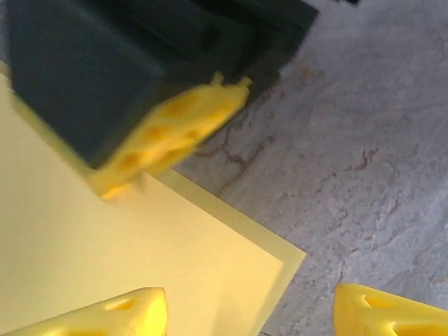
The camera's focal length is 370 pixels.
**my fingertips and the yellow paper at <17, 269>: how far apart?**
0.11 metres

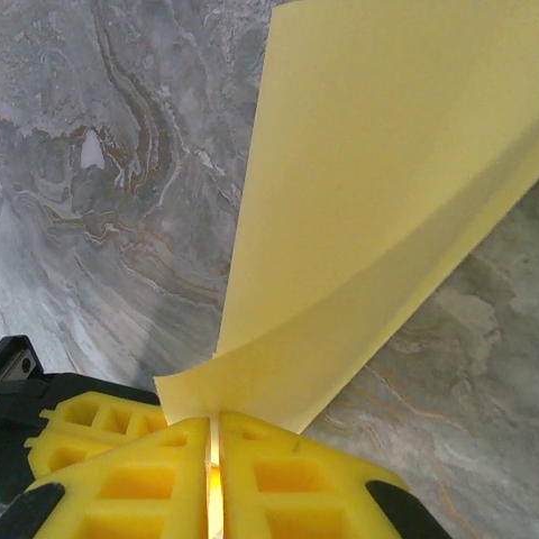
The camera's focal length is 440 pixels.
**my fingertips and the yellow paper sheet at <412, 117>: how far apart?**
0.08 metres

